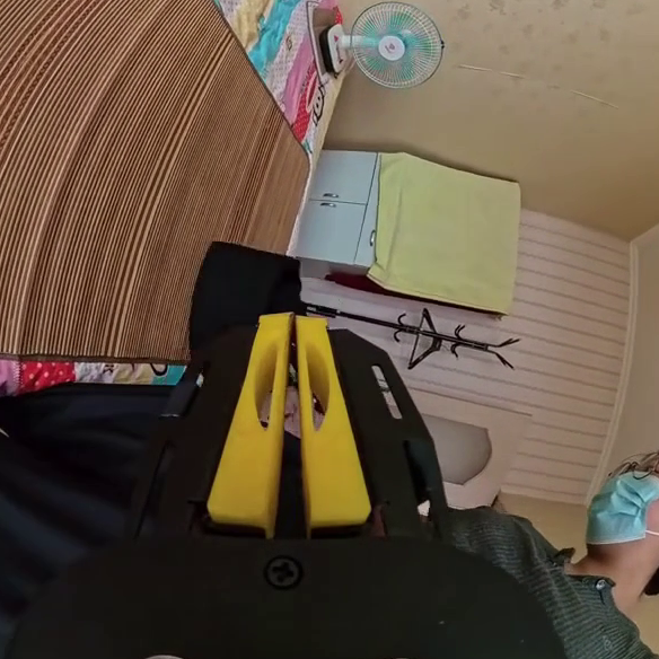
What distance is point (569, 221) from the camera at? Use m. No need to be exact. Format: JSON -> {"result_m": 2.3}
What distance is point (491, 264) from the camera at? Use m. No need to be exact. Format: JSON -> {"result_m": 2.1}
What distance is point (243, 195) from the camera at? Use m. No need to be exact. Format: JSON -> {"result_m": 0.8}
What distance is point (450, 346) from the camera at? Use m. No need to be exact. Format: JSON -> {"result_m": 2.3}
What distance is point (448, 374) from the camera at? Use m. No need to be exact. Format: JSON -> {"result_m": 2.3}
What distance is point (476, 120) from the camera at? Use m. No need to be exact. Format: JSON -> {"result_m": 1.6}
